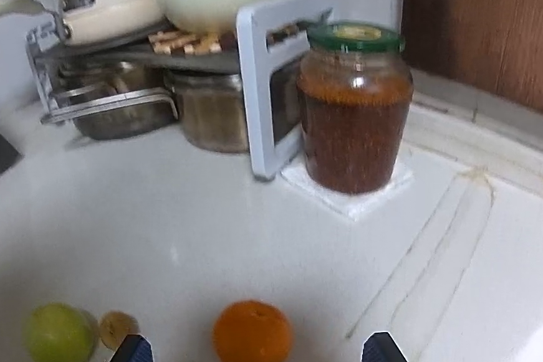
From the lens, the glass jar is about 275 mm away.
